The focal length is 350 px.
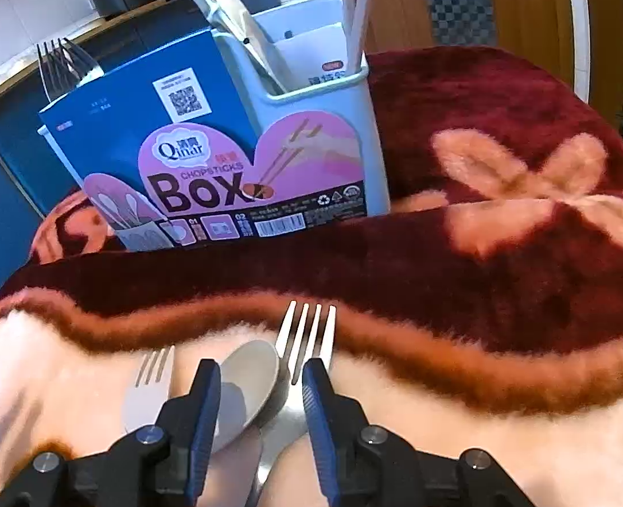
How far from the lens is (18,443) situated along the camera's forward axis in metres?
0.127

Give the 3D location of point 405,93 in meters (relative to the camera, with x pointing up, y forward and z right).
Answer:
(0.147, 0.294, 0.090)

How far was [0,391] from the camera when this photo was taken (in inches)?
6.22

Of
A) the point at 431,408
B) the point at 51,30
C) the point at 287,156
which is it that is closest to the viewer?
the point at 431,408

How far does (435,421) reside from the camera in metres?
0.105

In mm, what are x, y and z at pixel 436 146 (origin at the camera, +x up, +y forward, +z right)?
(73, 224, 87)

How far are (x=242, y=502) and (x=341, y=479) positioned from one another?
5.6cm

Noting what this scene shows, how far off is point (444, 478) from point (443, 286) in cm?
8.9

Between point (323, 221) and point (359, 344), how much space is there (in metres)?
0.078

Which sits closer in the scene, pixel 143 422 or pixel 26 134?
pixel 143 422

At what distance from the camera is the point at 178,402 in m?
0.085

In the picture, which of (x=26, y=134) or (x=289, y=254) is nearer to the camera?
(x=289, y=254)

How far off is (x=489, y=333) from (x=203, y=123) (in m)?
0.149

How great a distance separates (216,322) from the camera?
157mm

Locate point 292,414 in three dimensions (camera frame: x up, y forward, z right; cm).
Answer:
(-5.8, 11.8, -0.6)

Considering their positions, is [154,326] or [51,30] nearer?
[154,326]

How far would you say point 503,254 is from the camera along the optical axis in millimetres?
145

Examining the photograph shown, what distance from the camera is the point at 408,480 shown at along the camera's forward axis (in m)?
0.062

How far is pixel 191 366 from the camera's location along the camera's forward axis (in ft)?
0.470

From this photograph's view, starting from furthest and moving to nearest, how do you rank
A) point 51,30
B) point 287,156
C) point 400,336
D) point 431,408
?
point 51,30, point 287,156, point 400,336, point 431,408

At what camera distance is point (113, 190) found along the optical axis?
17.9 cm

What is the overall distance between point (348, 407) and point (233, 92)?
0.129m

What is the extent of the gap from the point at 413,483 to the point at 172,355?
123mm
